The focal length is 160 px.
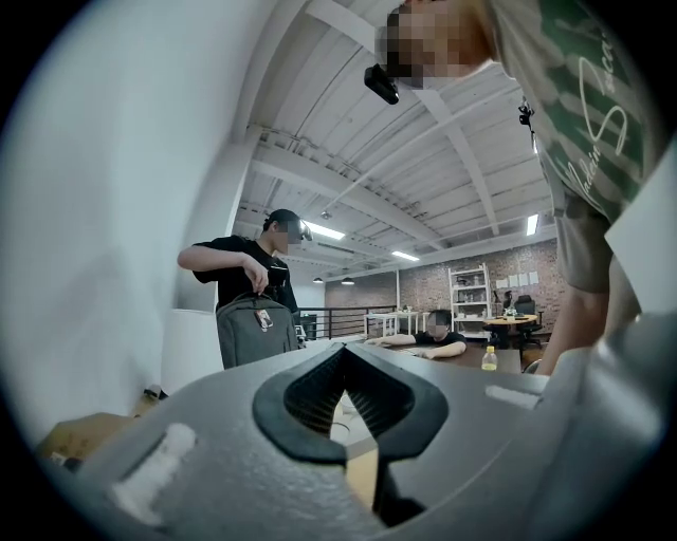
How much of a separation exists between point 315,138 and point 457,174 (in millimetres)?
2152

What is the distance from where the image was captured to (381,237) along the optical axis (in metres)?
4.441

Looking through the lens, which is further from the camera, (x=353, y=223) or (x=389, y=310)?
(x=389, y=310)

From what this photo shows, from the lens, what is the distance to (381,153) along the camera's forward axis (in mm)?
1802

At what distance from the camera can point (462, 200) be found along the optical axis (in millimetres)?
2494

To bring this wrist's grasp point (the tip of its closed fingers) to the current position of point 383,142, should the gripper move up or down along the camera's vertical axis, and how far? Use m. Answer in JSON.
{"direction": "up", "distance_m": 1.573}

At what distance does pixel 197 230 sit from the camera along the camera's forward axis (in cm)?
92.6

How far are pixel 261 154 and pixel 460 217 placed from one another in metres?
4.028

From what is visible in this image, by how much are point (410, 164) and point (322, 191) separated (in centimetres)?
133.4

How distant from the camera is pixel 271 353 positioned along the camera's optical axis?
0.475 metres

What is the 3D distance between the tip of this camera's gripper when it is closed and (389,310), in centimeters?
542.4

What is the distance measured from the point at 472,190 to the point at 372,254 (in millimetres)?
3067

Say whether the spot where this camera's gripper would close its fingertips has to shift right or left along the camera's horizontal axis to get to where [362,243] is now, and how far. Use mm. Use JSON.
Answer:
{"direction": "right", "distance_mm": 696}

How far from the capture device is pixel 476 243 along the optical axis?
357.6 cm

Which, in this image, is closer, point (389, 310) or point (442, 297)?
point (442, 297)

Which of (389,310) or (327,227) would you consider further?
(389,310)

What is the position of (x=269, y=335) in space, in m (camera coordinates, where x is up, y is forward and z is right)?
(-0.238, 0.494, -0.236)

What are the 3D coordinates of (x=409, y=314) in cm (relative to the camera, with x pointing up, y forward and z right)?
(-144.9, 442.3, 213.7)

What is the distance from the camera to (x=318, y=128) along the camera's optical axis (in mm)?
1475

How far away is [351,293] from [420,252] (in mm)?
2730

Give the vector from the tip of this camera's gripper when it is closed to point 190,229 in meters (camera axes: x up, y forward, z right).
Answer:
(0.312, 0.775, -1.059)

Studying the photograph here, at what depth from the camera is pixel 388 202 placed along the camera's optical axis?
2.820 metres

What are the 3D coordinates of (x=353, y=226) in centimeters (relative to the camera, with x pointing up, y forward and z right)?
(99.1, 391.8, 38.9)

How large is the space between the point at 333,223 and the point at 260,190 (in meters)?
1.785

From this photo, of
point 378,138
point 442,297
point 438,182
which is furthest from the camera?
point 442,297

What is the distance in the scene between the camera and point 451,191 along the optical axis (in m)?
2.351

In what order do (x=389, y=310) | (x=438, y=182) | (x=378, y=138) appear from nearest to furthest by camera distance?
(x=378, y=138), (x=438, y=182), (x=389, y=310)
